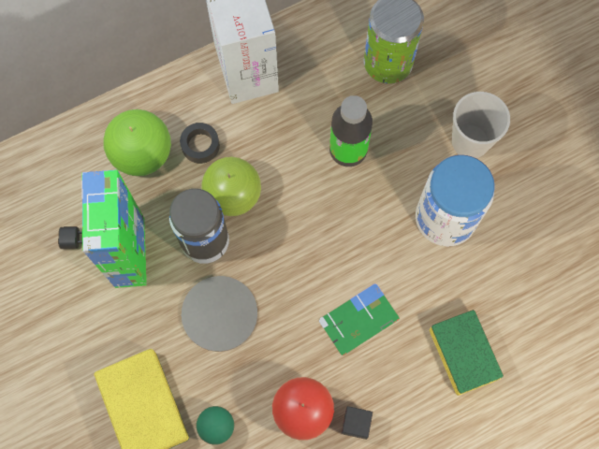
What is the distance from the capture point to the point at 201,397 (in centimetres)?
109.2

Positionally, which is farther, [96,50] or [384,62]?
[96,50]

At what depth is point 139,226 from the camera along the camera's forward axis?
43.86 inches

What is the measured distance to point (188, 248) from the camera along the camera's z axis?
1075mm

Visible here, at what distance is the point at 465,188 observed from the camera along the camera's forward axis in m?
1.03

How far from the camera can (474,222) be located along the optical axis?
1.05 meters

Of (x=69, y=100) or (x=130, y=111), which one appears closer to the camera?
(x=130, y=111)

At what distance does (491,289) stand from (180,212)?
0.40 meters

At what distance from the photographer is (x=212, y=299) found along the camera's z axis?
112.2 centimetres

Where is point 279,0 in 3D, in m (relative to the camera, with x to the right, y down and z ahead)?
(-0.037, -0.417, 1.692)

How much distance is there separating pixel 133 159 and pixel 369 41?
1.077ft

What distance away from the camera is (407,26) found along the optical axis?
43.28 inches

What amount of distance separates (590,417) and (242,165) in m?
0.52

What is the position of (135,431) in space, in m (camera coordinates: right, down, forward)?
(-0.190, 0.239, 1.051)

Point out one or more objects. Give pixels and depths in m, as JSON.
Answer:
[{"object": "jar", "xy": [199, 225], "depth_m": 1.025}, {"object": "can", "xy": [392, 39], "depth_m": 1.096}]

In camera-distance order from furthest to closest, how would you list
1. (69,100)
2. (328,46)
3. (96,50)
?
1. (69,100)
2. (96,50)
3. (328,46)

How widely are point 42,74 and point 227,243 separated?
58.5 cm

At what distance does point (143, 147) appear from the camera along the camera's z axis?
3.638 ft
